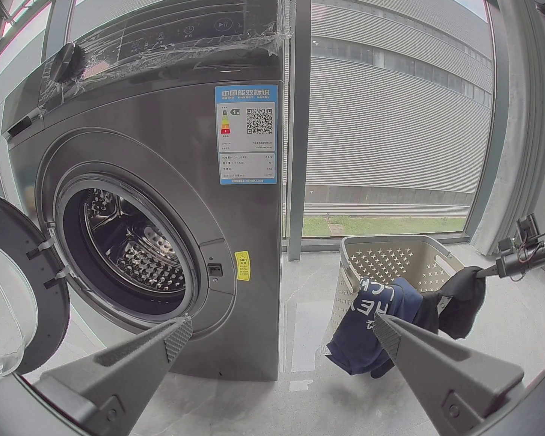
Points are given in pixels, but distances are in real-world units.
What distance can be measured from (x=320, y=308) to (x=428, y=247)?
19.38 inches

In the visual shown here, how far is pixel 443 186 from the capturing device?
1040 millimetres

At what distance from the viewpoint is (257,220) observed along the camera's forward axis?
251 mm

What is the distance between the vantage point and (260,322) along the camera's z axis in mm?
344

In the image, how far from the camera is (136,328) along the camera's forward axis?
0.39 m

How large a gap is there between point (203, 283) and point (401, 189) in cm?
120.7

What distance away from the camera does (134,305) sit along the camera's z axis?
379 millimetres

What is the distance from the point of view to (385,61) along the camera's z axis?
739 mm

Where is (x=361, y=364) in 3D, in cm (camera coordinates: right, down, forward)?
(22.2, 37.3, 39.4)

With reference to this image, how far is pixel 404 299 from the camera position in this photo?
35.9 cm

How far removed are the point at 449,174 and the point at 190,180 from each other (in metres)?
1.52

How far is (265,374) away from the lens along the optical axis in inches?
18.16

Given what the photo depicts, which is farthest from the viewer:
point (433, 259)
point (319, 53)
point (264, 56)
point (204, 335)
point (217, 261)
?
point (319, 53)

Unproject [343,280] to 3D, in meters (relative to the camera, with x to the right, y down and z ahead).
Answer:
(0.213, 0.190, 0.553)

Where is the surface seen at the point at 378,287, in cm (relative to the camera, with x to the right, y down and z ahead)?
(23.2, 15.2, 38.1)

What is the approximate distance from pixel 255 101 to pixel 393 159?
42.00 inches

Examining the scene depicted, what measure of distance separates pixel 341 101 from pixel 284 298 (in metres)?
0.98

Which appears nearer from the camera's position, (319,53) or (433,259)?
(433,259)

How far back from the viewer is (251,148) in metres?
0.21

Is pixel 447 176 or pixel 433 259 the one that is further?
pixel 447 176

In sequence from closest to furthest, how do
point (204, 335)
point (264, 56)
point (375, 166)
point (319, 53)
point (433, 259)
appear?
1. point (264, 56)
2. point (204, 335)
3. point (433, 259)
4. point (319, 53)
5. point (375, 166)

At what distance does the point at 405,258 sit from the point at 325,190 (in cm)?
56.0

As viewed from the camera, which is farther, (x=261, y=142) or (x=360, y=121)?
(x=360, y=121)
